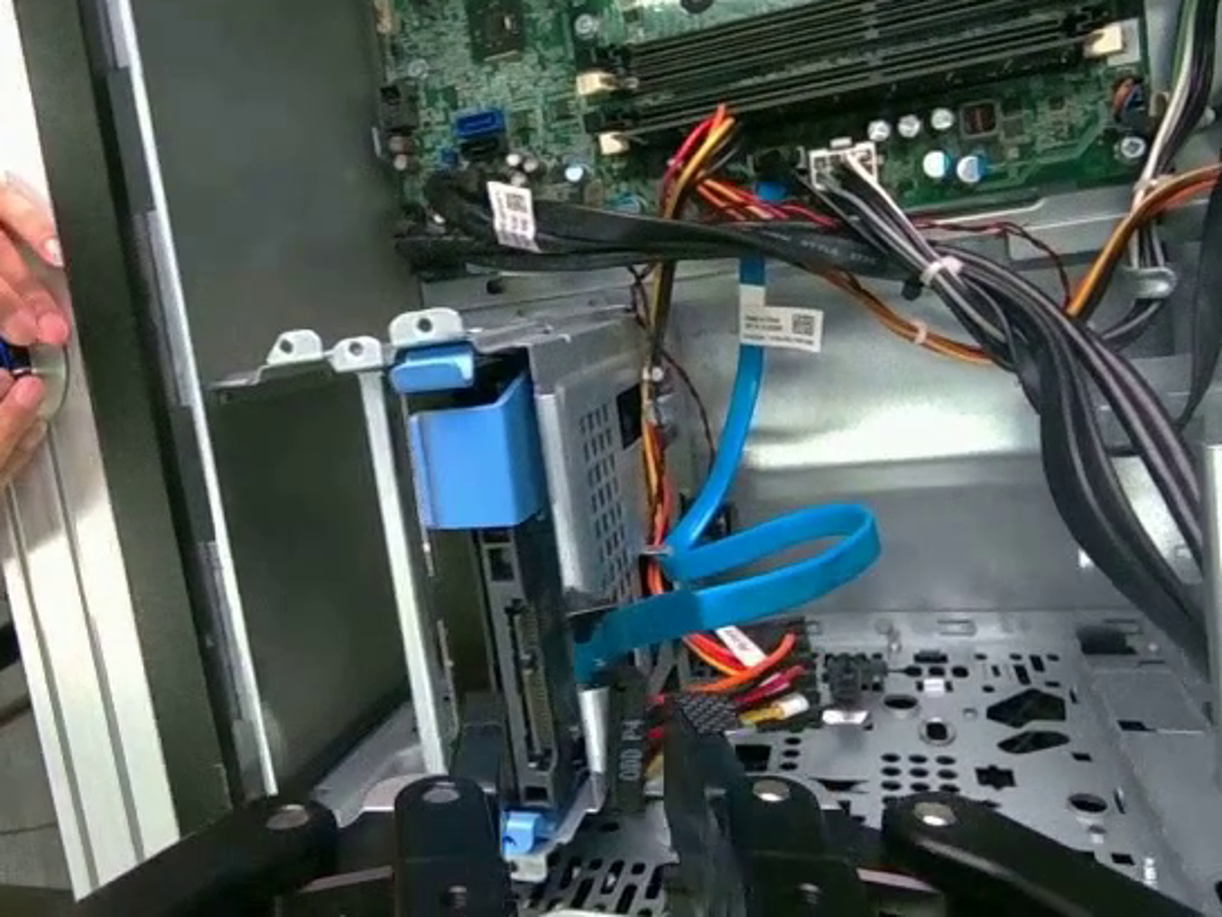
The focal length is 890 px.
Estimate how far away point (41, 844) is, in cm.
179.8
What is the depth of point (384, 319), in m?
0.32
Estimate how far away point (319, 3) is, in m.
0.30
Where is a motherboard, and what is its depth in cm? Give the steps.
Location: (920, 7)
Edges: (375, 25), (1142, 25)
Size in pixels = 1142 - 375 = 767 px
Physical size ~ 24.7 cm
Depth = focal length * physical size / size in pixels = 890 * 24.7 / 767 = 28.7 cm
